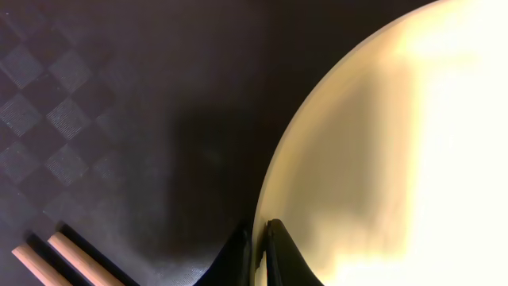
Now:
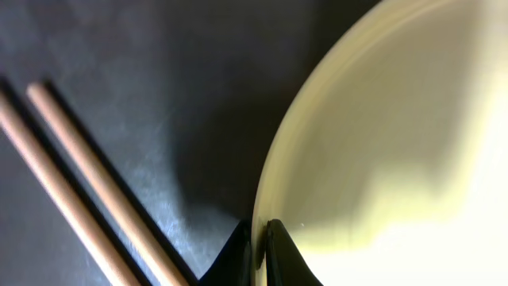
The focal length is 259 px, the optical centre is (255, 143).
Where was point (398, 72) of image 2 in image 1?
[345, 127]
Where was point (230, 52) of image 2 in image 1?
[196, 164]
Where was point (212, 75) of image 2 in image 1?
[187, 189]
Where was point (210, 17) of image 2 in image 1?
[170, 143]
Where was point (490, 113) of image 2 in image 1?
[443, 131]
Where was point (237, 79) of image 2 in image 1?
[209, 183]
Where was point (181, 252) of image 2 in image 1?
out of view
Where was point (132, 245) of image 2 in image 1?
out of view
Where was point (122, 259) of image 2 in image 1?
out of view
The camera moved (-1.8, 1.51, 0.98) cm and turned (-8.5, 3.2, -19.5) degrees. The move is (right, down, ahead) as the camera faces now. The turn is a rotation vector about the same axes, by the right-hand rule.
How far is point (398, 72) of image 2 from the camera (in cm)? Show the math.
Match in image 1: (345, 127)
Lens distortion: small
Corrected for the turn = (345, 127) rotated by (8.5, -3.2, 19.5) degrees = (337, 118)
Disparity in x = 337 - 398 = -61 px
Pixels from centre = 337 - 255 = 82 px
Depth = (focal length × move right - pixels from centre × move ahead) / disparity = (259 × (-1.8) - 82 × 0.98) / (-61) = (-466.2 - 80.36) / (-61) = -546.56 / (-61) = 9.0 cm
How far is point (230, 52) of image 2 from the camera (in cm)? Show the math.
Match in image 1: (196, 164)
Lens distortion: small
Corrected for the turn = (196, 164) rotated by (8.5, -3.2, 19.5) degrees = (183, 102)
Disparity in y = 102 - 52 = 50 px
Pixels from centre = 102 - 143 = -41 px
Depth = (focal length × move down - pixels from centre × move ahead) / disparity = (259 × 1.51 - (-41) × 0.98) / 50 = (391.09 - (-40.18)) / 50 = 431.27 / 50 = 8.6 cm
